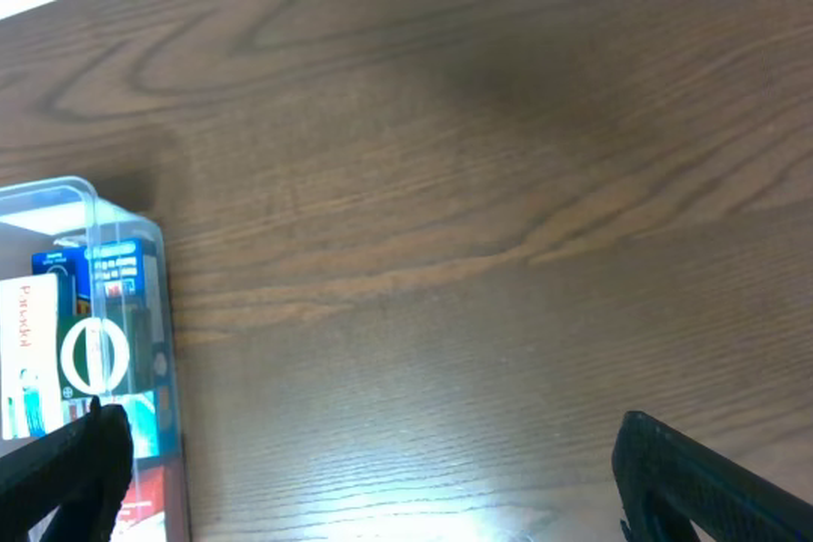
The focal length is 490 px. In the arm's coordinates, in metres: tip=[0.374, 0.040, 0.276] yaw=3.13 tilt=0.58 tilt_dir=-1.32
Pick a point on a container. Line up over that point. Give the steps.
Container: at (9, 234)
Spot straight below the gripper: (434, 361)
Gap right in the picture ≈ -0.332 m
Gap up in the picture ≈ 0.097 m
Picture right, in the arm's axes = (cos(yaw), sin(yaw)) = (cos(3.13), sin(3.13)) = (-1.000, 0.012)
Picture up, in the arm's axes = (-sin(yaw), cos(yaw)) = (-0.012, -1.000)
Move = gap right × picture right + gap up × picture up = -0.332 × (-1.000, 0.012) + 0.097 × (-0.012, -1.000) = (0.331, -0.101) m
New position = tip + move = (0.374, 0.040) + (0.331, -0.101) = (0.705, -0.061) m
Length of the move = √(0.331² + (-0.101)²) = 0.346 m
Lined up before the move (within 0.02 m)? 0.346 ≥ 0.02, so no
